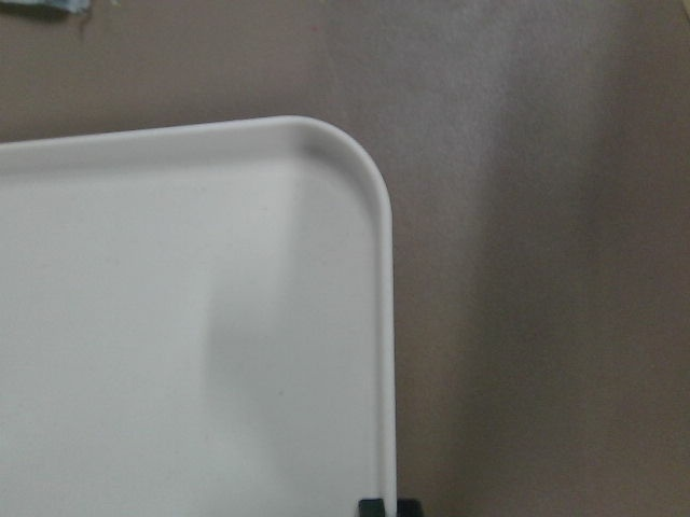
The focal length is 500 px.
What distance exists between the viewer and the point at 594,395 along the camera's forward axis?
18.4 centimetres

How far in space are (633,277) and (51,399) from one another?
23.5cm

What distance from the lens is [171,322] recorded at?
0.200 metres

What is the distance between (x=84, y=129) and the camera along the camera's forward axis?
0.215m

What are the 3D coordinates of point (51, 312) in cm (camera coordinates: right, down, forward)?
(-12.3, 2.3, 20.8)

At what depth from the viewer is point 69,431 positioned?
0.659 feet

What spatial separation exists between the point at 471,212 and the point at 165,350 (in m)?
0.133

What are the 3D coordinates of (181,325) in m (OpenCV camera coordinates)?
(-0.066, 0.028, 0.200)

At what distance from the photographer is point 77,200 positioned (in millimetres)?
212

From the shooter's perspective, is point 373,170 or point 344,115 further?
point 344,115

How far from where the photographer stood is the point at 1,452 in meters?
0.203

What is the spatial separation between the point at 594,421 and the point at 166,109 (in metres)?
0.210

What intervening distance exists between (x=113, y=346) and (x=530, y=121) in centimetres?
19.0

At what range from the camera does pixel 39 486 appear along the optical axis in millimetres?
199

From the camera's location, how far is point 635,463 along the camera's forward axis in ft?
0.594

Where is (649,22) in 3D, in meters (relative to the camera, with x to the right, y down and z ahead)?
(0.119, -0.092, 0.195)

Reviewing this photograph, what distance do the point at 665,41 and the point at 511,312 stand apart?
0.122m

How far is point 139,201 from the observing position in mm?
208

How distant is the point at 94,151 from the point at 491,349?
0.572 ft
